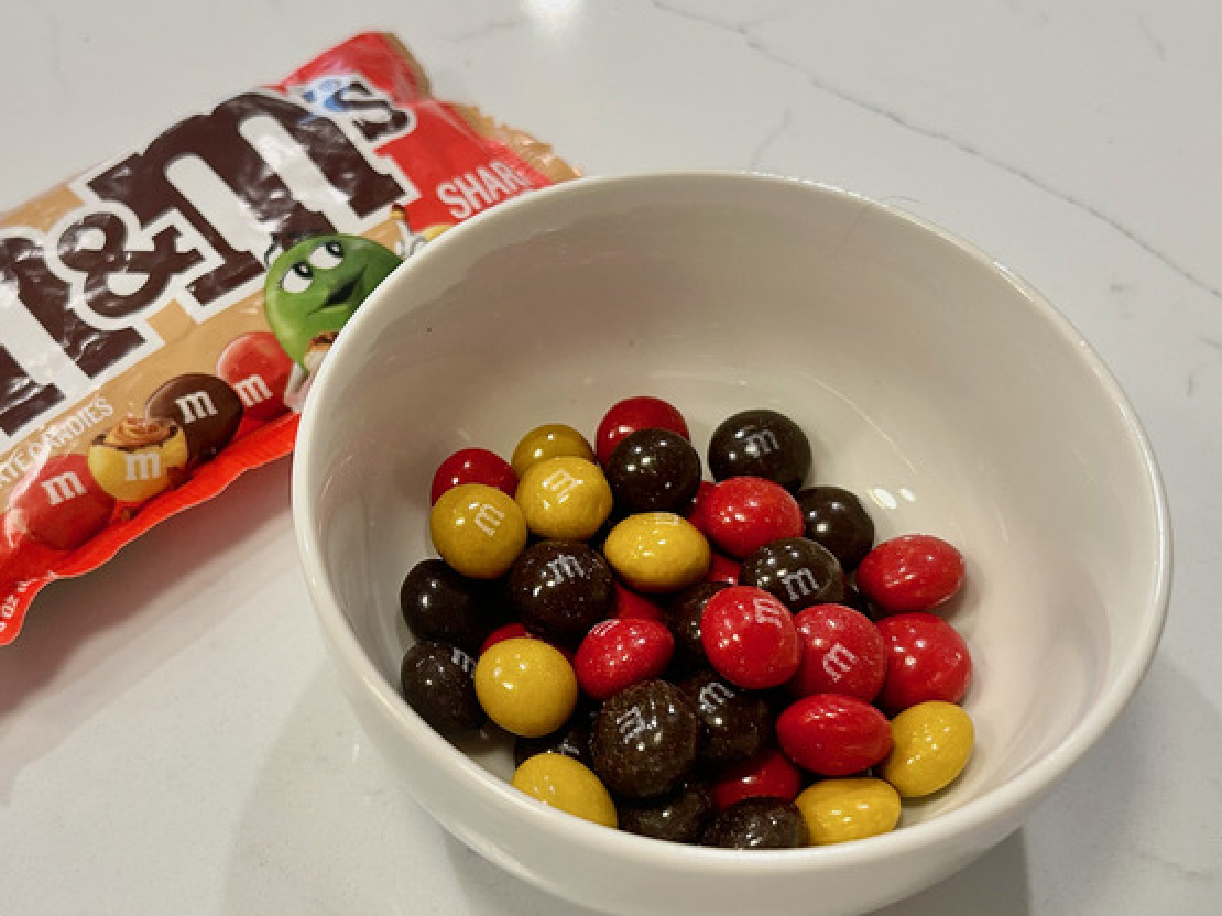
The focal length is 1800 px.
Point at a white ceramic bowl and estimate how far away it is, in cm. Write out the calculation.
Pixel: (875, 426)
Edges: (313, 386), (1165, 591)
Apparent size = sqrt((1165 - 313)^2 + (591 - 386)^2) = 876 px
True size: about 12.9 cm
Distance from the camera = focal length * true size / apparent size = 1800 * 12.9 / 876 = 26.5 cm
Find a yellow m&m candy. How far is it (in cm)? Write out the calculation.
Pixel: (566, 787)
Edges: (522, 765), (617, 813)
Apparent size = sqrt((617 - 522)^2 + (813 - 765)^2) = 106 px
True size: about 1.4 cm
Distance from the camera = focal length * true size / apparent size = 1800 * 1.4 / 106 = 23.8 cm
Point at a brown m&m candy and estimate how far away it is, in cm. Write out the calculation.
Pixel: (644, 738)
Edges: (615, 793), (674, 688)
Apparent size = sqrt((674 - 615)^2 + (793 - 688)^2) = 120 px
True size: about 1.6 cm
Distance from the camera = focal length * true size / apparent size = 1800 * 1.6 / 120 = 24.0 cm
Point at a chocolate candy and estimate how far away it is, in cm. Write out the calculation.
Pixel: (833, 734)
Edges: (773, 729), (890, 740)
Apparent size = sqrt((890 - 773)^2 + (740 - 729)^2) = 118 px
True size: about 1.6 cm
Distance from the camera = focal length * true size / apparent size = 1800 * 1.6 / 118 = 24.4 cm
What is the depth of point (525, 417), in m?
0.294
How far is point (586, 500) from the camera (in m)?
0.269
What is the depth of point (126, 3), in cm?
37.9
